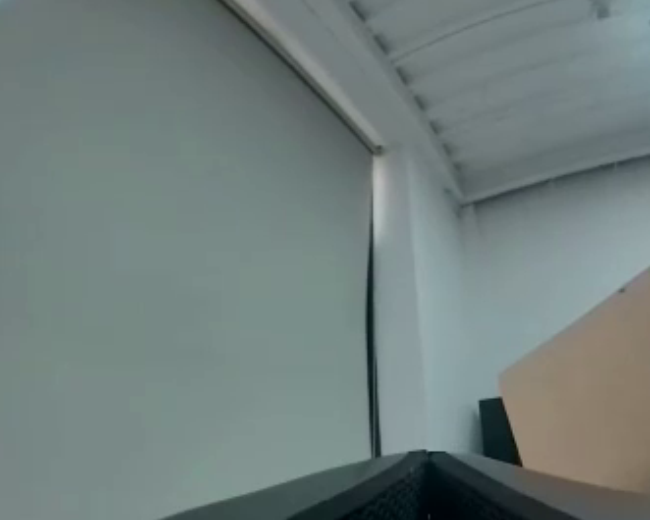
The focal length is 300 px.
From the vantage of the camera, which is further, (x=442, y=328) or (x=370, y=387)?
(x=442, y=328)

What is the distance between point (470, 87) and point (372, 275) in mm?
1433

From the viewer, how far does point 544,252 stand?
1882 mm

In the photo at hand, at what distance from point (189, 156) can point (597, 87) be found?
2.419 meters

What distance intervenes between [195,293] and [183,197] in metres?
0.277

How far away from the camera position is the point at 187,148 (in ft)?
3.075

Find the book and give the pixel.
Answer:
(635,391)

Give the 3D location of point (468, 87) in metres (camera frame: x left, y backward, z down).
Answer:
(-0.859, -1.709, -1.195)

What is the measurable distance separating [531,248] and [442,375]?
143.3 cm

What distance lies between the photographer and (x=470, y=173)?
2410mm

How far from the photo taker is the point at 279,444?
85.7cm

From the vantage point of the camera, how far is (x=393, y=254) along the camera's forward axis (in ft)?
4.988

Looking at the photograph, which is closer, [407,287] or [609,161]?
[407,287]

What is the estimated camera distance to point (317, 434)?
3.184 ft

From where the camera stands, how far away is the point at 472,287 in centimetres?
217.5

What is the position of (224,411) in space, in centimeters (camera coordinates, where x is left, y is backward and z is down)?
(29.4, -77.9, 39.7)

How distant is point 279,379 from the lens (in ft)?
3.113

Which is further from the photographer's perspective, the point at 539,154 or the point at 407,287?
the point at 539,154
